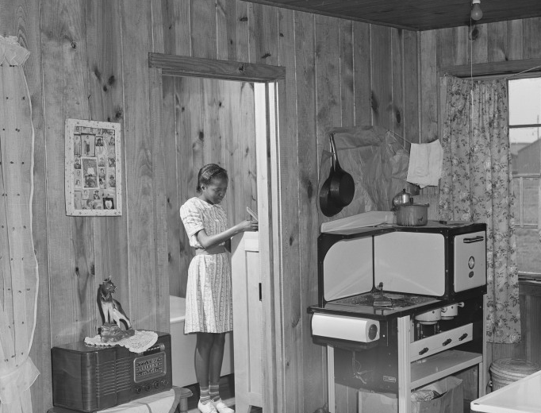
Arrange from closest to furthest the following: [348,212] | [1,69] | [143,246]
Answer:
1. [1,69]
2. [143,246]
3. [348,212]

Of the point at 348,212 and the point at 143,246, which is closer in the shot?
the point at 143,246

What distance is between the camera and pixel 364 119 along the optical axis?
4.67 meters

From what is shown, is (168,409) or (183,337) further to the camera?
(183,337)

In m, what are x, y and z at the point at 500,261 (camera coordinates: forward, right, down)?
(4.82, 1.40, 0.34)

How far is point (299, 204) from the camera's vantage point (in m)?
4.22

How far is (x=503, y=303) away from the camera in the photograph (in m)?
4.80

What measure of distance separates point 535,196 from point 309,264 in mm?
1807

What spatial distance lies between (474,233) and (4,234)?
2644mm

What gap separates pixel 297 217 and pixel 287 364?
2.54 ft

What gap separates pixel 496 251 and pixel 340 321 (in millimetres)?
1409

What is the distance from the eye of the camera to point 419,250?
4.30 meters

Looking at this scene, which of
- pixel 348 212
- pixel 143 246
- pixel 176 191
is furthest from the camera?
pixel 176 191

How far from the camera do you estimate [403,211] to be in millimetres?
4420

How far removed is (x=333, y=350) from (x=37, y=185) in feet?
6.32

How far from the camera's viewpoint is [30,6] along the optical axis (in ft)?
9.70

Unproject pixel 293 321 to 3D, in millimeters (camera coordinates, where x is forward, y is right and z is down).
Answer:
(4175, 124, 606)

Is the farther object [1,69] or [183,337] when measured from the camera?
[183,337]

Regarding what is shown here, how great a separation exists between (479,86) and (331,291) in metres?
1.70

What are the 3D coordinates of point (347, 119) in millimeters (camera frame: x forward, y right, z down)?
(4538, 441, -500)

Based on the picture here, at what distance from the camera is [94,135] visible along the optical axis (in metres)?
3.19

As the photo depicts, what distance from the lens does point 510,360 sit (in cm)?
459

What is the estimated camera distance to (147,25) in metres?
3.40
